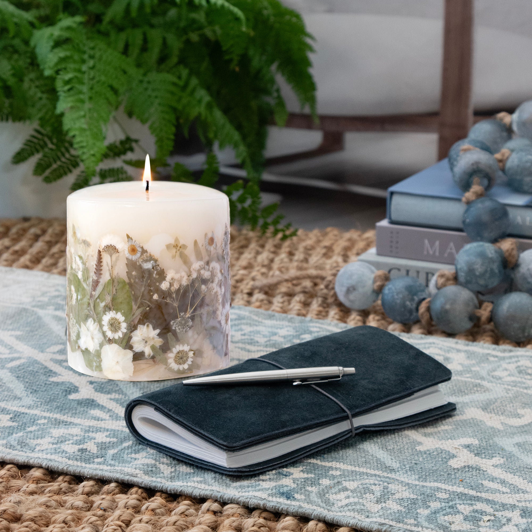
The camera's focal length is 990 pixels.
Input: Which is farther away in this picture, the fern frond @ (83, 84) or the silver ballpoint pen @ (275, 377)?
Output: The fern frond, I'd say.
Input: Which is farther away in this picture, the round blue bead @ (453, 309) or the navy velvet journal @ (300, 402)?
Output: The round blue bead, I'd say.
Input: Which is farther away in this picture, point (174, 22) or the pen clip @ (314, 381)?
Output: Point (174, 22), I'd say.
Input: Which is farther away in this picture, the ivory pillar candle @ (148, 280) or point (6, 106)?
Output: Point (6, 106), I'd say.
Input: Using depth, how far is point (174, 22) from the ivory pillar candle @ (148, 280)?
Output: Straight line: 72.7 centimetres.
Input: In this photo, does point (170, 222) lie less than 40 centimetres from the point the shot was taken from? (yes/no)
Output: No.
